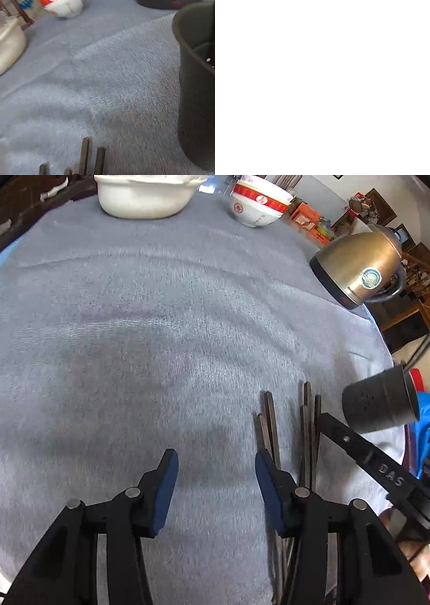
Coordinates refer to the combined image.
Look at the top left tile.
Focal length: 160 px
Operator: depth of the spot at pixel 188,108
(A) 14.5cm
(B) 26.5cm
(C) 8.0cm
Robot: (C)
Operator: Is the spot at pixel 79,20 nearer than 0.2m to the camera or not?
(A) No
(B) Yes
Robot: (A)
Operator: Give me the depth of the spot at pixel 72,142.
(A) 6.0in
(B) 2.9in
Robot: (A)
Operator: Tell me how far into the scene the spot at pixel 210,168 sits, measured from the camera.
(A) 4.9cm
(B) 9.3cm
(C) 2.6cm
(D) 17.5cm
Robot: (B)
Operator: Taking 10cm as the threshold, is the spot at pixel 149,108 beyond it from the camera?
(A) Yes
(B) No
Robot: (A)
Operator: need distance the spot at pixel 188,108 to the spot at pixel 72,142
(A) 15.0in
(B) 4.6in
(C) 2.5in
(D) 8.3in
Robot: (B)
